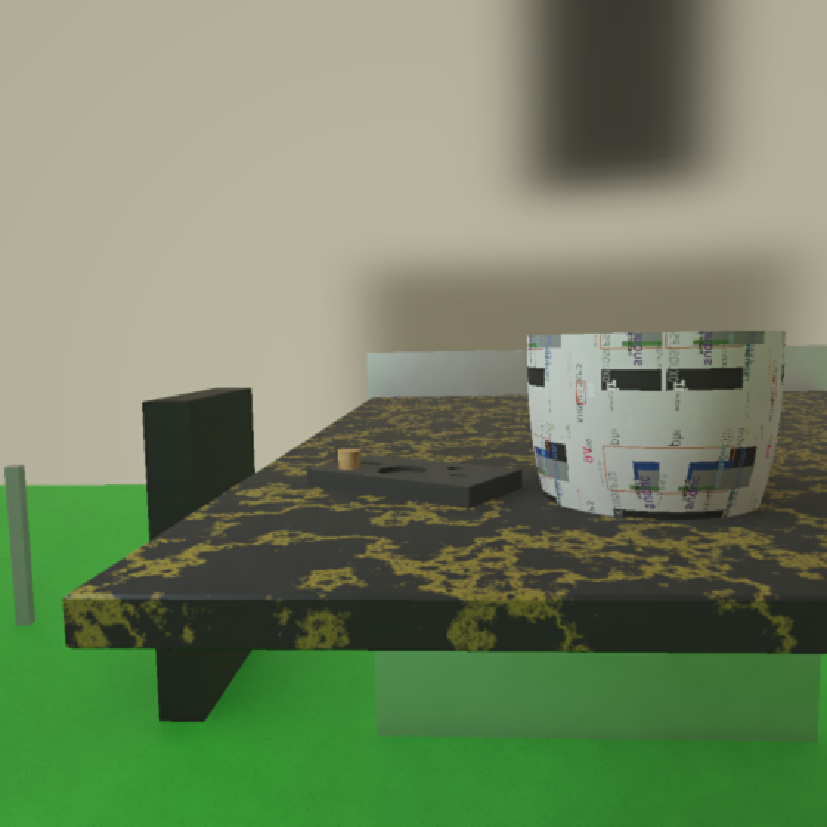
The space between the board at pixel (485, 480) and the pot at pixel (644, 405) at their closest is 1.6 cm.
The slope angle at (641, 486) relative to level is 79°.
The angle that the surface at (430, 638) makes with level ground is 90°.
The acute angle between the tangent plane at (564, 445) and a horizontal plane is 82°.
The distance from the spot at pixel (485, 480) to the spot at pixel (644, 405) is 14.4 cm.
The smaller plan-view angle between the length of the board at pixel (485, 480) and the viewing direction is 55°.
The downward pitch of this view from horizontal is 6°.
